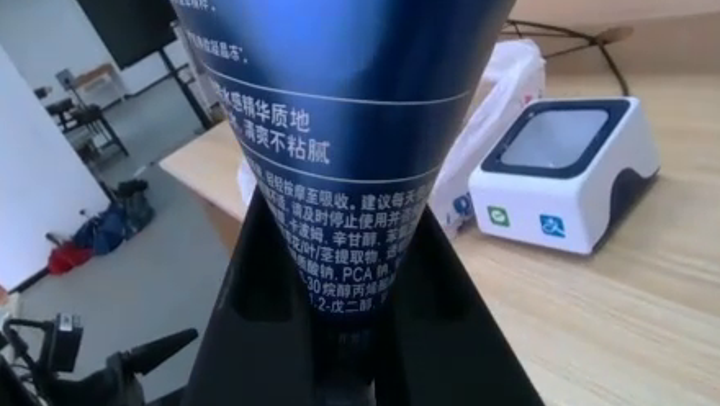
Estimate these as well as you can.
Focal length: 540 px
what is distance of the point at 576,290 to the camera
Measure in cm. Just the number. 38.9
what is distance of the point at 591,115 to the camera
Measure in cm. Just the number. 43.1
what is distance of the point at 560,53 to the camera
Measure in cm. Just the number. 71.1
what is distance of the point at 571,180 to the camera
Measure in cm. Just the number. 38.7
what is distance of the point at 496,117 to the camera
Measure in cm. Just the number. 47.1
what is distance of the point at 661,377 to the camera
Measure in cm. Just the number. 31.9
